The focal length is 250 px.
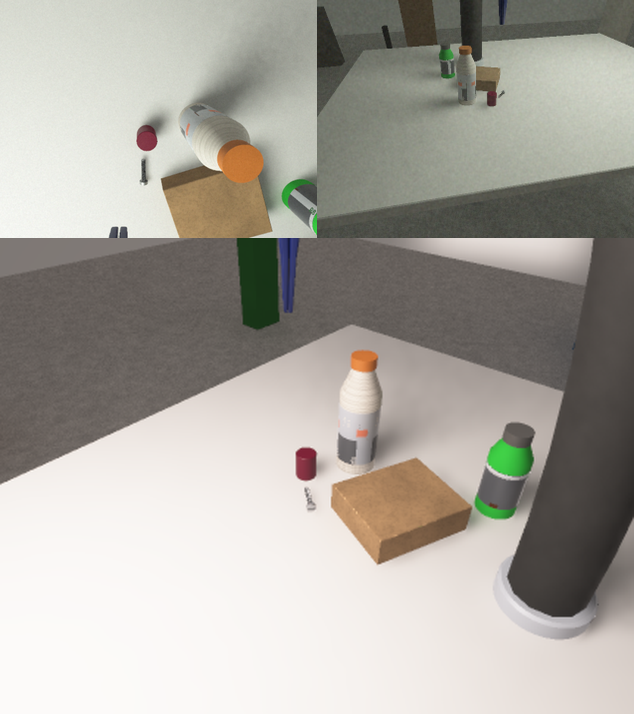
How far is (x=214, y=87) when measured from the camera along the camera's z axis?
0.33m

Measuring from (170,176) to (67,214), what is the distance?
0.16 meters

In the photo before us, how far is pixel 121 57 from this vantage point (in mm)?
313

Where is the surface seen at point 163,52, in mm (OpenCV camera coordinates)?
(5, -84, 316)

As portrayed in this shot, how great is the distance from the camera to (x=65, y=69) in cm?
31.0

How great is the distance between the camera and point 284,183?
14.35 inches

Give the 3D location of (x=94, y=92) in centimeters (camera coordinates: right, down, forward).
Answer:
(-8.5, -3.5, 31.9)

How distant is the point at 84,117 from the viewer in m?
0.32

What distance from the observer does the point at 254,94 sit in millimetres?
336

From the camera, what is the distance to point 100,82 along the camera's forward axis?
31.7 centimetres

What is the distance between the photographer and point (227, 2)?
1.018ft

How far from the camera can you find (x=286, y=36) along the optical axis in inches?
12.77

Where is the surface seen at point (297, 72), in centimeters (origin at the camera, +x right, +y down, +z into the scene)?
(17.2, -5.9, 33.4)
